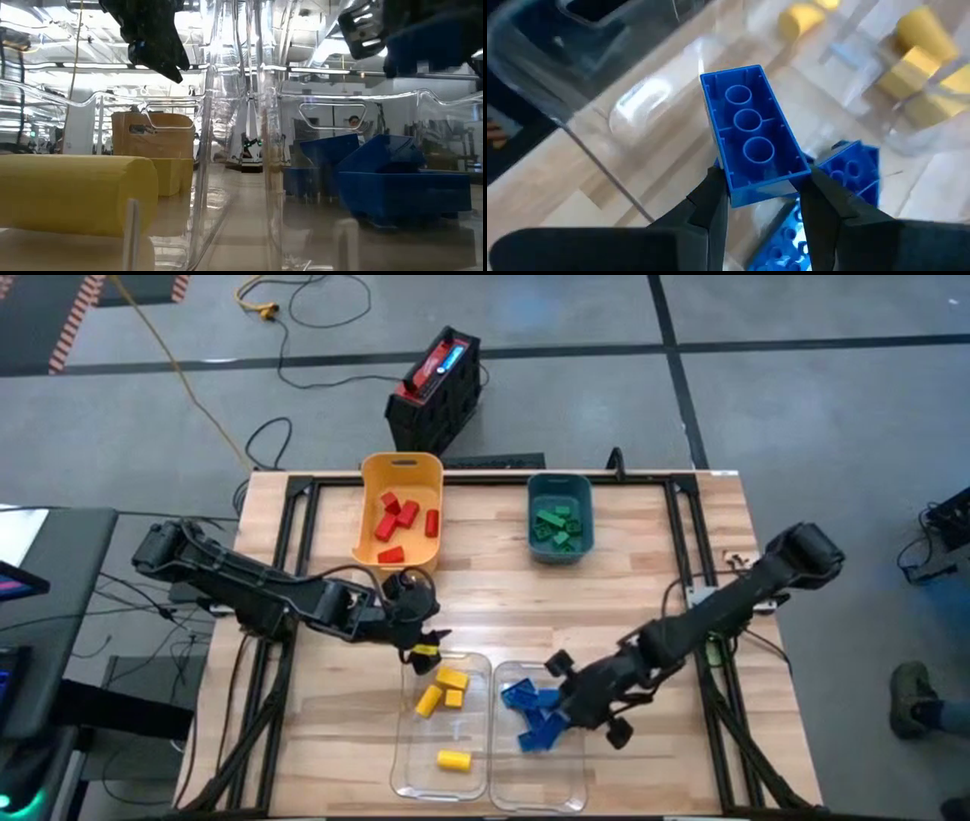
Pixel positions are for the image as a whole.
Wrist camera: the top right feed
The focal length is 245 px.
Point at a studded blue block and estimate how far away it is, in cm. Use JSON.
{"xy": [750, 143], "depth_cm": 10.0}
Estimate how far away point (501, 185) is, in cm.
19.0
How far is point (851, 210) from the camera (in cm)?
6.6
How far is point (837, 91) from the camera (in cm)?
24.6
